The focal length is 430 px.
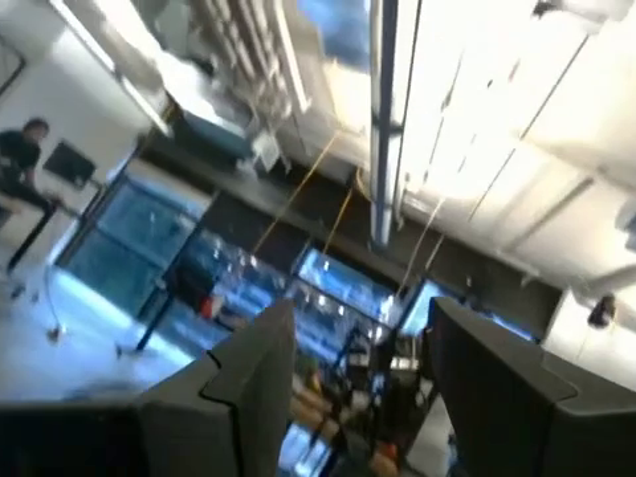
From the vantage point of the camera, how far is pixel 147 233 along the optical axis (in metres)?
4.969

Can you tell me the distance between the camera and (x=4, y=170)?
11.800 ft

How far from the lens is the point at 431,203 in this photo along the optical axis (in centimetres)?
420.1

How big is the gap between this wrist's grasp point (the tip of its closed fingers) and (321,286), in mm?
4496

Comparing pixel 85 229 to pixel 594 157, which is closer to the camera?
pixel 594 157

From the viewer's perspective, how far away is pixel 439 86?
2.716 m

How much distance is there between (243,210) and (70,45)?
223.3 cm

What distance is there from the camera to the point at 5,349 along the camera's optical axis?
295.9 centimetres

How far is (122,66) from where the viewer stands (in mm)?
4032

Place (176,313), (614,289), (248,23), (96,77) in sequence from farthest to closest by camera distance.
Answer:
(176,313), (96,77), (614,289), (248,23)

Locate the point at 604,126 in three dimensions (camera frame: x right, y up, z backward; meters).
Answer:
(1.592, 0.621, -2.351)

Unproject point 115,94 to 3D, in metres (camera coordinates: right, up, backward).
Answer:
(-2.044, 1.453, -4.348)

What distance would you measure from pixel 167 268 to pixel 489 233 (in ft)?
11.240

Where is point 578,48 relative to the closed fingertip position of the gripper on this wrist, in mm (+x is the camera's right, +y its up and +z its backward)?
(1227, 924, -1909)

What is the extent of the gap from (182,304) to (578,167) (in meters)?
3.895

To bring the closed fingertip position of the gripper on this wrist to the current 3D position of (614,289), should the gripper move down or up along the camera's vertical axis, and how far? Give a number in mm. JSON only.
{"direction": "down", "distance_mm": 411}

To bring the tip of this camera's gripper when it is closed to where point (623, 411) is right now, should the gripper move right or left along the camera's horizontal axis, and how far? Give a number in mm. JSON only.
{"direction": "right", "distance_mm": 22}

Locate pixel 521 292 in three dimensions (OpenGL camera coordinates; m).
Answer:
(2.086, -0.551, -4.358)

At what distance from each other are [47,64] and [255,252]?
2.556 metres

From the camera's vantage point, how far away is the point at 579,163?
8.812ft

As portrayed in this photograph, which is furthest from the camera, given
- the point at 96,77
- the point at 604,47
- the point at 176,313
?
the point at 176,313

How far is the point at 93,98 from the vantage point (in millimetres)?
4148

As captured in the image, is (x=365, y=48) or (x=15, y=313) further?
(x=15, y=313)

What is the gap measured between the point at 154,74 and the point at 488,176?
338.2 cm

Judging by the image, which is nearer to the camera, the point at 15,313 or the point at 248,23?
the point at 248,23

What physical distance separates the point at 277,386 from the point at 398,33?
2.386 meters

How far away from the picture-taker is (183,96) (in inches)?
173.50
